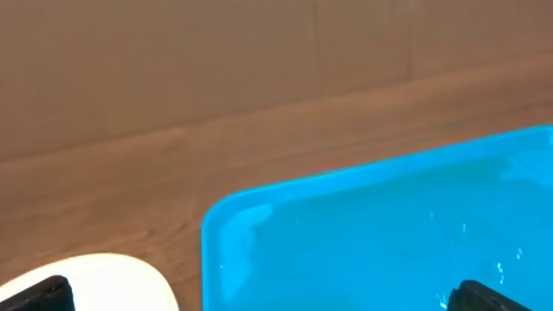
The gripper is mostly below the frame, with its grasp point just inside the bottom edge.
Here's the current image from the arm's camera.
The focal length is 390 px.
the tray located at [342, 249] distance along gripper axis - 19.0 cm.
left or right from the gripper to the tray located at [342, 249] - Right.
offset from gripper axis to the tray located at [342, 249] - Right 6.6 cm, then down 13.9 cm.
